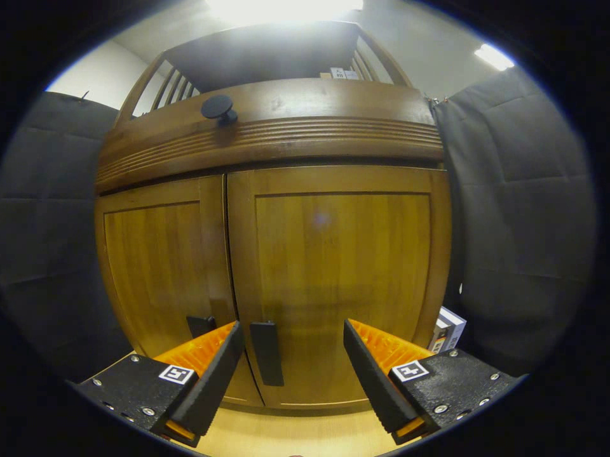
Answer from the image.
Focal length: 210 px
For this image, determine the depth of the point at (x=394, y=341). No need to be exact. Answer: Approximately 10 centimeters.
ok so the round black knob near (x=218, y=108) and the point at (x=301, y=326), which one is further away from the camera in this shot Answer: The point at (x=301, y=326).
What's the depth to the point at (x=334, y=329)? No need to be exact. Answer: Approximately 22 centimeters.
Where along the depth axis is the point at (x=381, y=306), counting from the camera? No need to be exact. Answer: Approximately 21 centimeters.
